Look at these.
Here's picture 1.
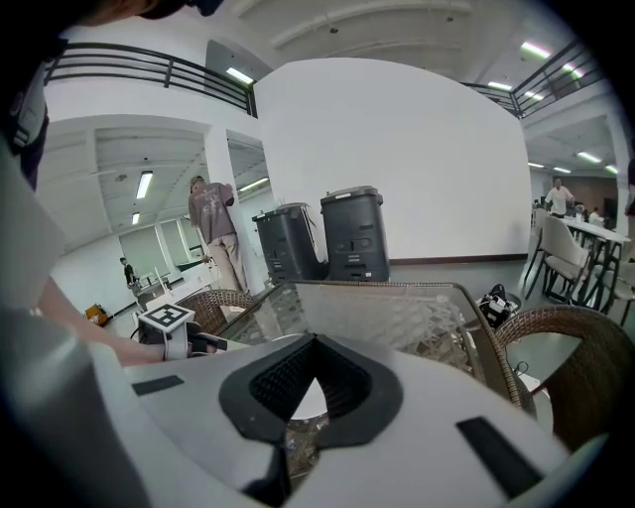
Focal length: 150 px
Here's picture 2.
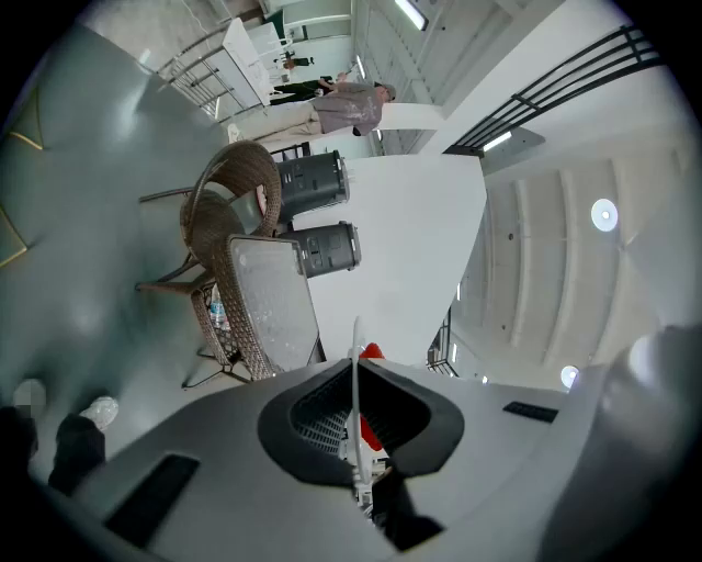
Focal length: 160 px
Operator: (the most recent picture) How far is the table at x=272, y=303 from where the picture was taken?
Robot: 0.54 m.
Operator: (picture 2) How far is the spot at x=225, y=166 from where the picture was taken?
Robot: 0.48 m.
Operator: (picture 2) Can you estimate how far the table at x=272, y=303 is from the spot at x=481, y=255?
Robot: 6.89 m.
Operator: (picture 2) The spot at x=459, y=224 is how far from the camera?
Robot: 2.40 m.
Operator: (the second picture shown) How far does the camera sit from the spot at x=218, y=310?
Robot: 0.56 m.
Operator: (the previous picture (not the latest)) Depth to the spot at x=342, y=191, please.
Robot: 1.25 m.
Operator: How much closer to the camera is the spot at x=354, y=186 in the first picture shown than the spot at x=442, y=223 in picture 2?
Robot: 0.66 m.
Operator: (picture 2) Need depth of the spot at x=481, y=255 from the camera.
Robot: 5.17 m.
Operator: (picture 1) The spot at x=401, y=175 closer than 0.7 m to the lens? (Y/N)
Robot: N.
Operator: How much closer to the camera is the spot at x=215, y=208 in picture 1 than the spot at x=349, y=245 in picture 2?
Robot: 0.51 m.
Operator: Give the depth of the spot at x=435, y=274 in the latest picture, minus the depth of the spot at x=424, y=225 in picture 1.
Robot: 1.03 m.
